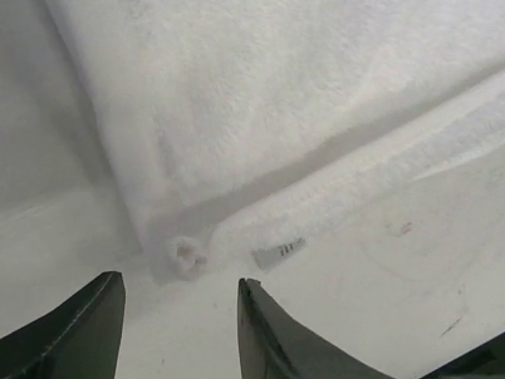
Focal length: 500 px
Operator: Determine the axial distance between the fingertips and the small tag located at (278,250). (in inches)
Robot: 2.4 inches
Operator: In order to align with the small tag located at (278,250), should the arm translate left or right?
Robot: Right
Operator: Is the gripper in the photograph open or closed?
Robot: The gripper is open, with a gap between its two fingers.
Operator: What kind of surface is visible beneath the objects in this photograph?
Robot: A white, slightly marked surface
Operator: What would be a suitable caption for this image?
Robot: Robot gripper approaching a white cloth
